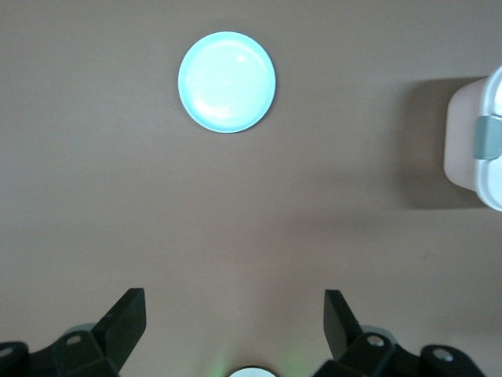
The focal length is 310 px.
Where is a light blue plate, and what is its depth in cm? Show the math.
Pixel: (227, 74)
Opposite edges: (227, 31), (227, 132)
Span in the image = 132 - 31 = 101 px
True span ≈ 18.5 cm
Distance from the camera = focal length · true span / span in the image = 310 · 18.5 / 101 = 56.8 cm
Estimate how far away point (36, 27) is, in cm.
58.5
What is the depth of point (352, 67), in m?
0.583
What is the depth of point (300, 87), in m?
0.592
